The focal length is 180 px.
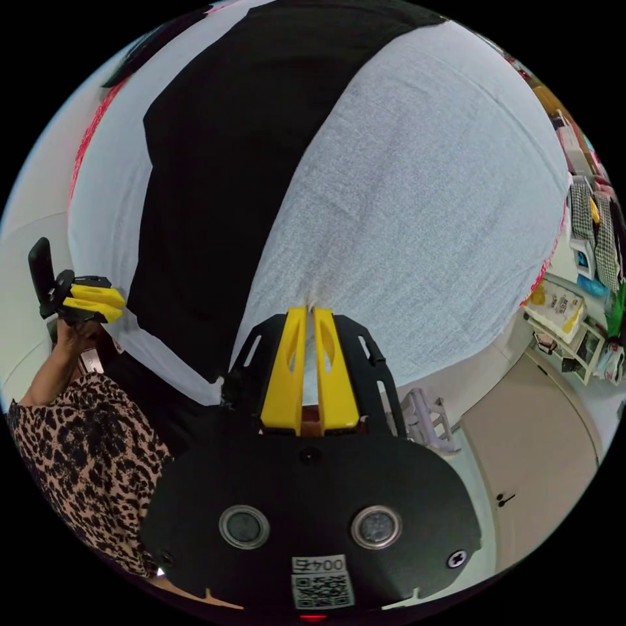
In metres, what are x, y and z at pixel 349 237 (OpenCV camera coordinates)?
(0.040, -0.086, 0.181)

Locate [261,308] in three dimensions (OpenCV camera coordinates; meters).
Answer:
(-0.066, -0.013, 0.230)

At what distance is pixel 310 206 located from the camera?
0.170 meters

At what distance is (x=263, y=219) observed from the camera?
179 millimetres

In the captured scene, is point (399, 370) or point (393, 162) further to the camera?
point (399, 370)

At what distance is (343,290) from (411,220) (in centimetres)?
11.2

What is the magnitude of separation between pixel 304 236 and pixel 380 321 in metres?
0.137

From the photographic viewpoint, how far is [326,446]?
4.7 centimetres

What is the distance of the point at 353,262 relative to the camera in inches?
7.59

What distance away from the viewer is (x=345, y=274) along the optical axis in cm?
19.9

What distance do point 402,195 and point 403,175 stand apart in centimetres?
2.3

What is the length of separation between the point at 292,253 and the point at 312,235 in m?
0.030

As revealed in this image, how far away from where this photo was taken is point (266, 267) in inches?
8.04

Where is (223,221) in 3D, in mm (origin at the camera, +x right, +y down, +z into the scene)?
(-104, -114, 181)

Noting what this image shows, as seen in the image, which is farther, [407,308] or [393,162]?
[407,308]

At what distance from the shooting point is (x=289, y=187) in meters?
0.162

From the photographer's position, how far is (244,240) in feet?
0.625

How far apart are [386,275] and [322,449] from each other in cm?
19.0

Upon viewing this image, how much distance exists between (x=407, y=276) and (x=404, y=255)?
25mm

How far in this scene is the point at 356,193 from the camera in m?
0.159
